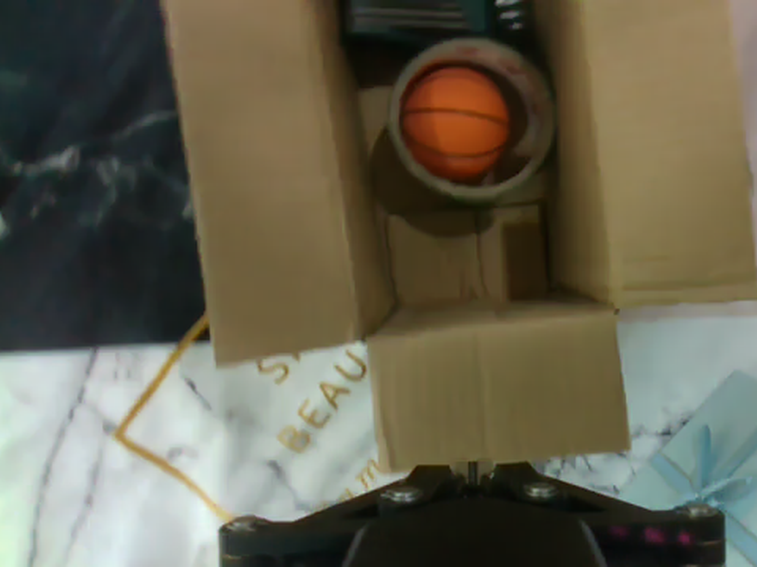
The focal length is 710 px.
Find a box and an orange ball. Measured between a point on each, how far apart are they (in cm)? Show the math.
Box: at (497, 370), depth ≈ 29.1 cm
Orange ball: at (454, 112), depth ≈ 36.8 cm
Offset in the image plane ≈ 12.5 cm
Depth offset = 36.8 - 29.1 = 7.7 cm
Total distance = sqrt(offset in the image plane^2 + depth offset^2) = sqrt(12.5^2 + 7.7^2) = 14.7 cm
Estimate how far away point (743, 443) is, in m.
0.381
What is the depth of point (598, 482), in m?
0.443
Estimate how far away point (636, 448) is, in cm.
44.4
